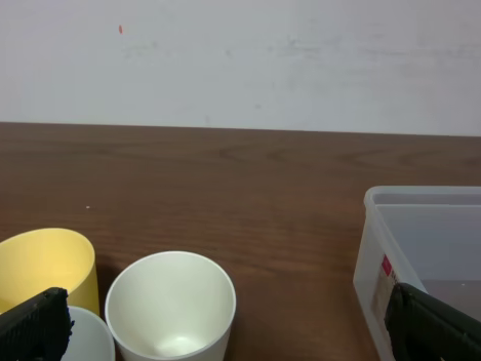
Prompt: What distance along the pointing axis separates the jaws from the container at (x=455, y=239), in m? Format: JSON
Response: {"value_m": 0.170}

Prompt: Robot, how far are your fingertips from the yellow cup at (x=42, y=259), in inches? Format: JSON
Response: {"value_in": 8.1}

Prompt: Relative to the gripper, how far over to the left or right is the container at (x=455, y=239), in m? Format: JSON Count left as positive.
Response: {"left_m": -0.207}

